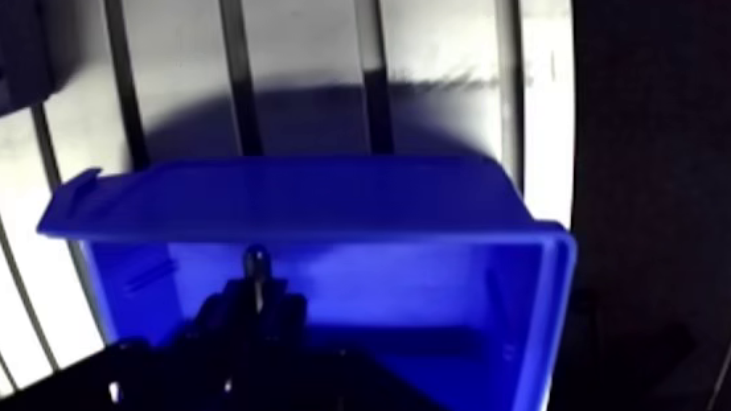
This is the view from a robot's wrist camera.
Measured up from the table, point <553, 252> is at 7.1 cm.
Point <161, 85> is 0.0 cm above the table.
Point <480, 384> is 2.9 cm above the table.
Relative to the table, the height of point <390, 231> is 7.4 cm.
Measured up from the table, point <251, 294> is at 4.4 cm.
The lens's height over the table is 18.6 cm.
